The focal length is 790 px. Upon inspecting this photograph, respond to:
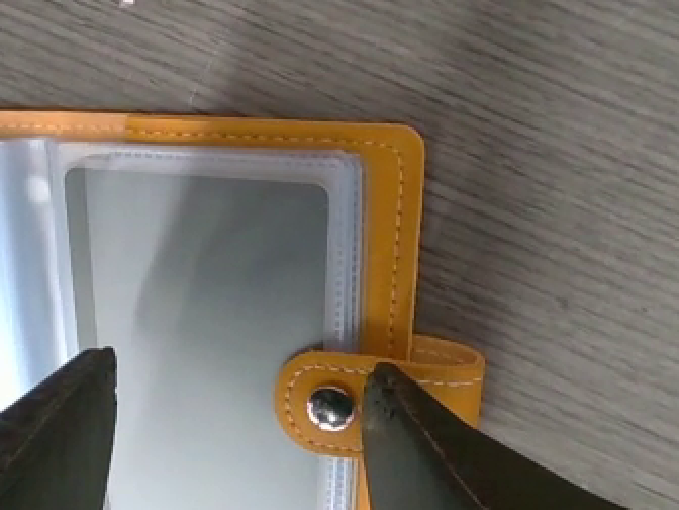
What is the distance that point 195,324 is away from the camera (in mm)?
160

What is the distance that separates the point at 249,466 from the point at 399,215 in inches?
2.55

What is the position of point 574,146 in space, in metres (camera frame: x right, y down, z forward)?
(0.041, -0.019, 0.144)

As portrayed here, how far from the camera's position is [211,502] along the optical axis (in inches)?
6.87

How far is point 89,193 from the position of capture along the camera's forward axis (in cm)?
15.5

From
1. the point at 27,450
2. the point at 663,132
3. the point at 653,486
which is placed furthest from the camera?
the point at 653,486

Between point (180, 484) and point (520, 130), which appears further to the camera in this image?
point (180, 484)

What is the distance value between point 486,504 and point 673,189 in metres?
0.08

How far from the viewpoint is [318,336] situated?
0.16 m

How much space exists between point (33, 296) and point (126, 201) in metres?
0.03

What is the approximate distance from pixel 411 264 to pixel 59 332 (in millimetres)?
77

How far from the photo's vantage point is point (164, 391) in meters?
0.17

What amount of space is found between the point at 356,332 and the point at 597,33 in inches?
2.67

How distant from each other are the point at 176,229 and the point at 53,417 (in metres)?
0.06

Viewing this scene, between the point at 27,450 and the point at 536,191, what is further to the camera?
the point at 536,191

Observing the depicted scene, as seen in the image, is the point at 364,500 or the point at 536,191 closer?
the point at 536,191

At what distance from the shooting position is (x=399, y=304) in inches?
6.06

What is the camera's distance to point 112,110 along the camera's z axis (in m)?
0.16

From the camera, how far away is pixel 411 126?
0.484 feet

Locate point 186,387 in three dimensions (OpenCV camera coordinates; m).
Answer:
(-0.033, 0.028, 0.166)

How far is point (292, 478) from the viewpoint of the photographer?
0.554 ft

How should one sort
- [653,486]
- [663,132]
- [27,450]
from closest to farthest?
[27,450] < [663,132] < [653,486]

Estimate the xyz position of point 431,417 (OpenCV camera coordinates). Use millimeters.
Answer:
(13, 23, 113)
